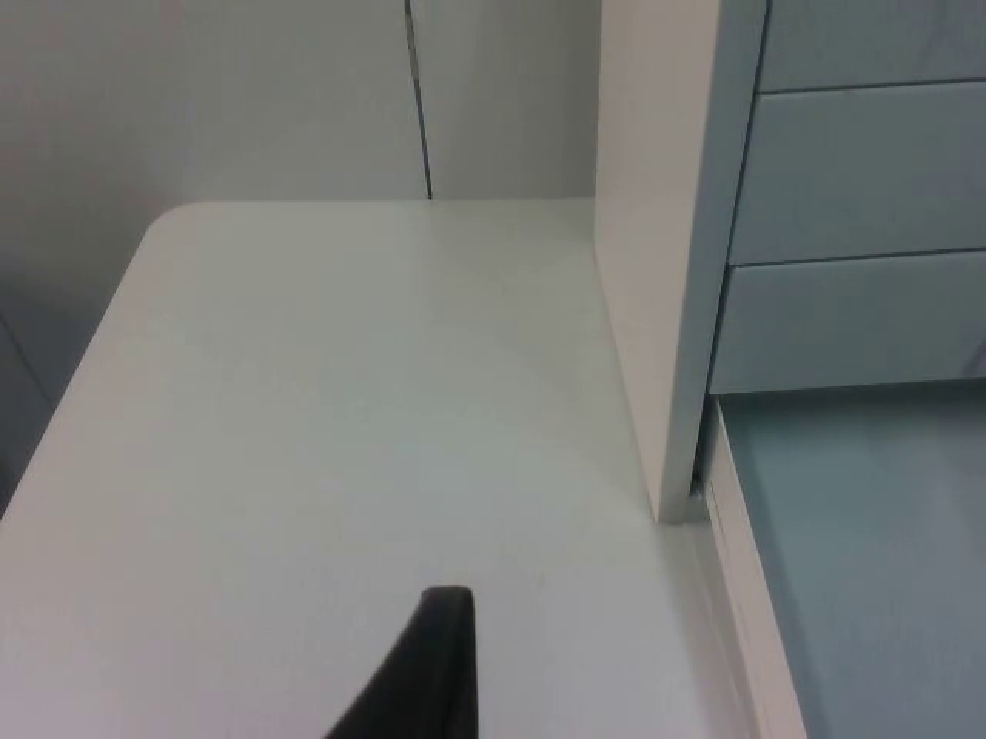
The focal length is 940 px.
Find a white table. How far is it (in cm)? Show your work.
Location: (353, 430)
Endpoints: (30, 468), (638, 468)
Apparent size = 638 − 30 = 608 px
Real size ≈ 35.3 cm
Depth = focal length × real size / apparent size = 940 × 35.3 / 608 = 54.6 cm
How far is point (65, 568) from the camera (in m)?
0.503
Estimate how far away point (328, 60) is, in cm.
65.8
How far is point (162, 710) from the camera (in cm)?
44.2
